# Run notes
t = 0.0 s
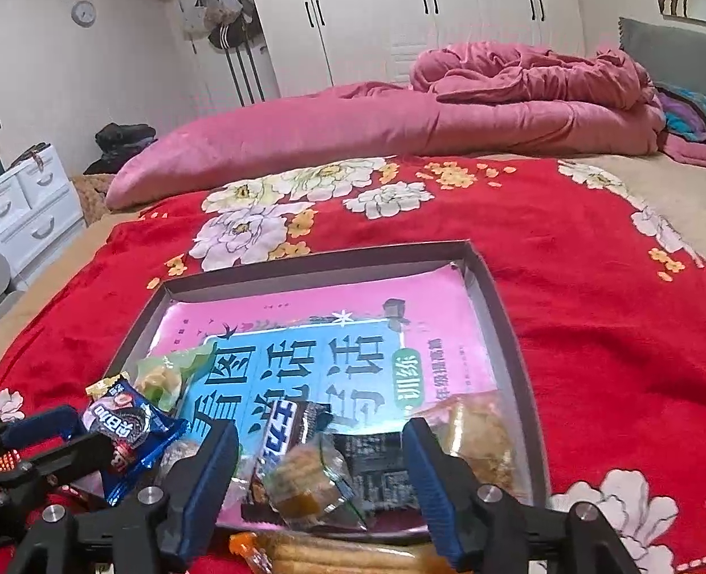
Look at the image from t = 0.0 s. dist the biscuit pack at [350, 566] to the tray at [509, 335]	16.2 centimeters
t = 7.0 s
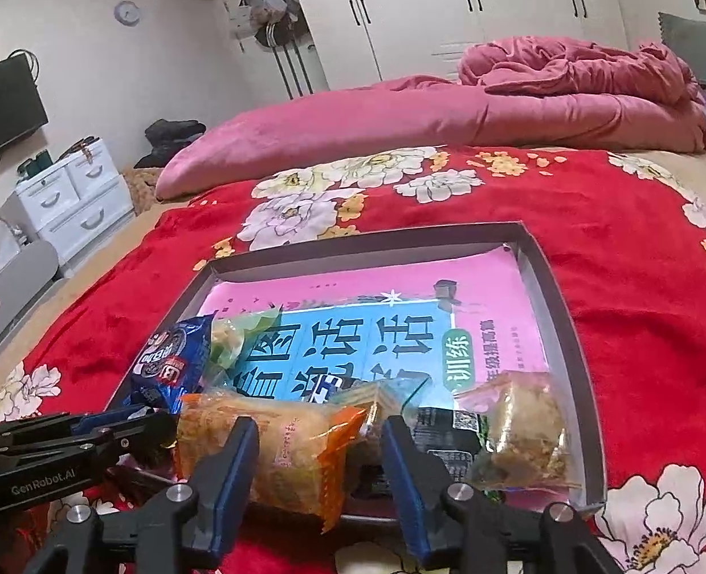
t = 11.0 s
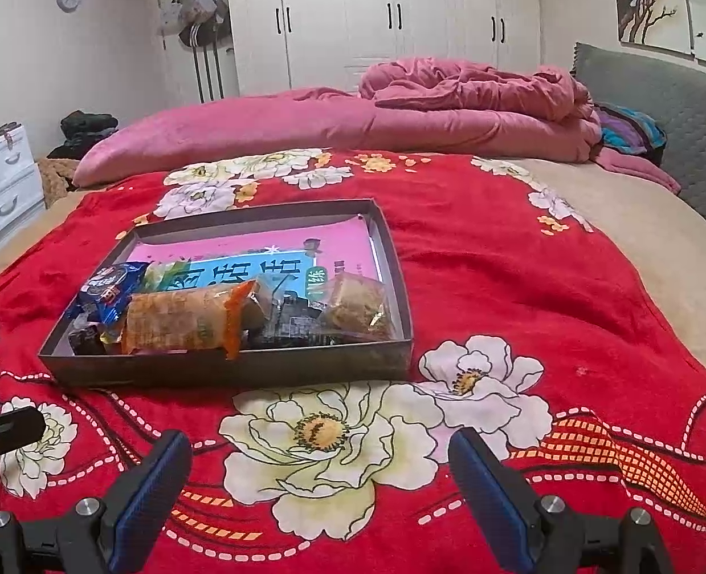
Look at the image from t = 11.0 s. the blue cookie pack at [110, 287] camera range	24.0 centimeters
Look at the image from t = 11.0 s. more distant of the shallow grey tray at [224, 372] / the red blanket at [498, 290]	the red blanket
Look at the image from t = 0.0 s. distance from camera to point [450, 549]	6.2 centimeters
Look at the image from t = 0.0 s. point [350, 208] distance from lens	39.3 centimeters
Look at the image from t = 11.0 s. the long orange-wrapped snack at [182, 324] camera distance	19.9 centimeters
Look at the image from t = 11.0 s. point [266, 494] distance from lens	15.8 centimeters
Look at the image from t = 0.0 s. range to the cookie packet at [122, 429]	16.1 centimeters
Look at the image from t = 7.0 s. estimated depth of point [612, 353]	17.5 centimeters
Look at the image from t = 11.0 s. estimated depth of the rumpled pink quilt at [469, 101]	76.5 centimeters
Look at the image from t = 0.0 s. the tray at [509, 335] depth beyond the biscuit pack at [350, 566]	9.9 centimeters
